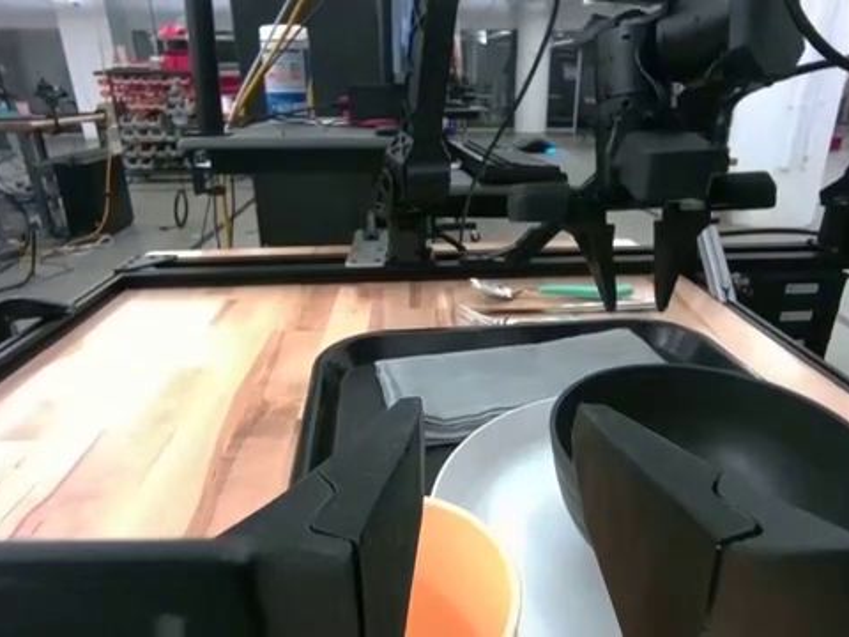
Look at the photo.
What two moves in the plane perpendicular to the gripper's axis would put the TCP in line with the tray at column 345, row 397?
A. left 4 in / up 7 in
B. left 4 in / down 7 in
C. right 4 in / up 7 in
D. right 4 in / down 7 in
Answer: B. left 4 in / down 7 in
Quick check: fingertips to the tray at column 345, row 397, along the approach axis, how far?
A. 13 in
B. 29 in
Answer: A. 13 in
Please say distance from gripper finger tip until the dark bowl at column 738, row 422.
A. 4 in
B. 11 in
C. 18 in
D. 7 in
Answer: B. 11 in
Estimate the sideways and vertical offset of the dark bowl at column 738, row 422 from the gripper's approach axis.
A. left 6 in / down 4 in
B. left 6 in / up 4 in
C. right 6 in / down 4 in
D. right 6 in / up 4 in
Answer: C. right 6 in / down 4 in
